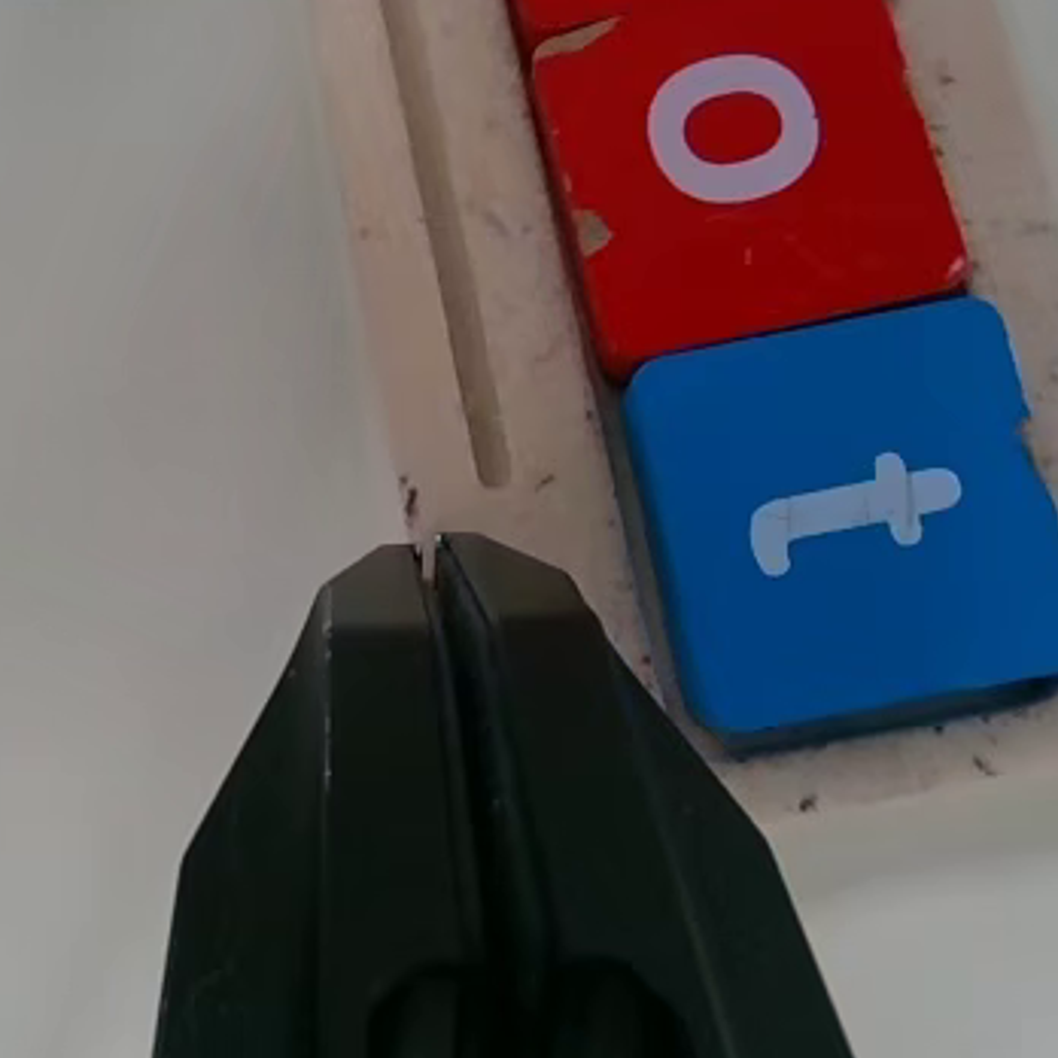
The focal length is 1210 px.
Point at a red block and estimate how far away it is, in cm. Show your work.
Position in the image: (737, 147)
Edges: (565, 214), (920, 118)
Apparent span = √((920 - 565)² + (214 - 118)²) = 368 px
True span ≈ 3.1 cm
Depth = focal length · true span / apparent span = 1210 · 3.1 / 368 = 10.2 cm
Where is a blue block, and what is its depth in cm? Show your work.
Position in the image: (852, 521)
Edges: (815, 328), (898, 721)
Apparent span = √((898 - 815)² + (721 - 328)²) = 402 px
True span ≈ 3.2 cm
Depth = focal length · true span / apparent span = 1210 · 3.2 / 402 = 9.6 cm
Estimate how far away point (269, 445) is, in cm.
13.2
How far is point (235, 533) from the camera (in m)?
0.131
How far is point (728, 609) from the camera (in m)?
0.096
